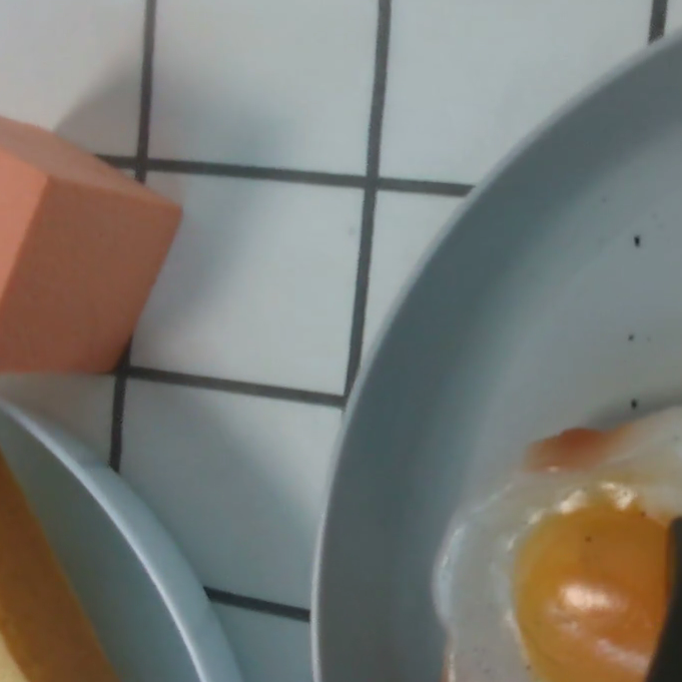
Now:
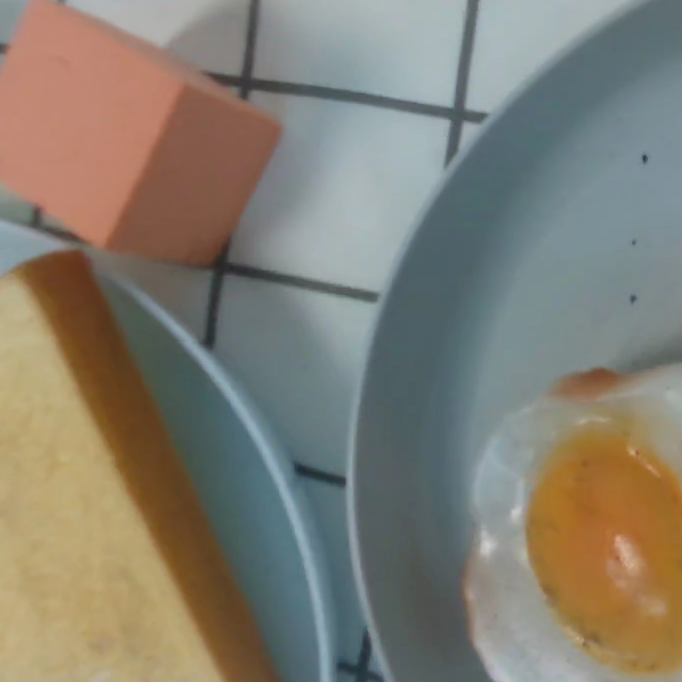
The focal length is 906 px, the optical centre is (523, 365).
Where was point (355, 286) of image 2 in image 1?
[278, 384]
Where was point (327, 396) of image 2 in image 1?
[252, 513]
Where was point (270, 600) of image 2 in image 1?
out of view
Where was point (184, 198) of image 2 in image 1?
[67, 303]
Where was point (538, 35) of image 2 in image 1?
[460, 91]
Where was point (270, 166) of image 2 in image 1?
[173, 256]
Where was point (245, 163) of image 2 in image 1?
[141, 256]
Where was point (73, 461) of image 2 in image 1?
out of view
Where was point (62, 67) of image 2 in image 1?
out of view
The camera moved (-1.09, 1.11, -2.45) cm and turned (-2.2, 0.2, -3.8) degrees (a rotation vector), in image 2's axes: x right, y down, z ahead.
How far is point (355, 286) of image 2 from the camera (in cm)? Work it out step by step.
Same point in image 1: (278, 384)
Lens distortion: small
Without the rotation = (278, 384) rotated by (2.2, -0.2, 3.8) degrees = (275, 333)
Shift in x = 275 - 355 = -80 px
Pixels from centre = 275 - 523 = -248 px
Depth = (focal length * move right - pixels from centre * move ahead) / shift = (906 * (-1.09) - (-248) * (-2.45)) / (-80) = (-987.54 - 607.6) / (-80) = -1595.14 / (-80) = 19.9 cm
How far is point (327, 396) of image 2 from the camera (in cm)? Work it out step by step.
Same point in image 1: (252, 513)
Lens distortion: small
Without the rotation = (252, 513) rotated by (2.2, -0.2, 3.8) degrees = (242, 459)
Shift in x = 242 - 327 = -85 px
Pixels from centre = 242 - 523 = -281 px
Depth = (focal length * move right - pixels from centre * move ahead) / shift = (906 * (-1.09) - (-281) * (-2.45)) / (-85) = (-987.54 - 688.45) / (-85) = -1675.99 / (-85) = 19.7 cm
